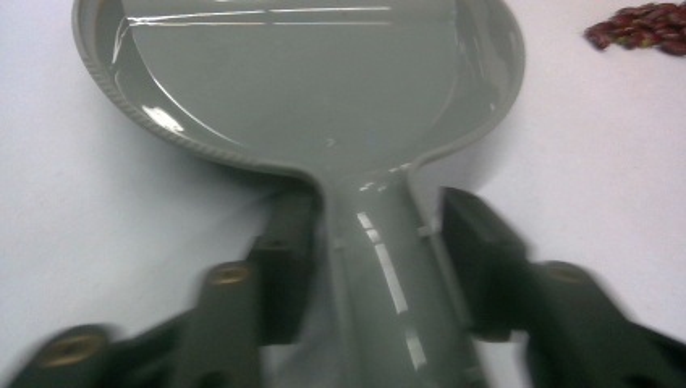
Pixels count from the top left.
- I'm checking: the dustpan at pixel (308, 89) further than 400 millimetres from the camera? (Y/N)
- N.
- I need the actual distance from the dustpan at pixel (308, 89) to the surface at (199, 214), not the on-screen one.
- 75 millimetres.
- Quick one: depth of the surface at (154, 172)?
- 130 millimetres.
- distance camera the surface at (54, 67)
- 153 millimetres.
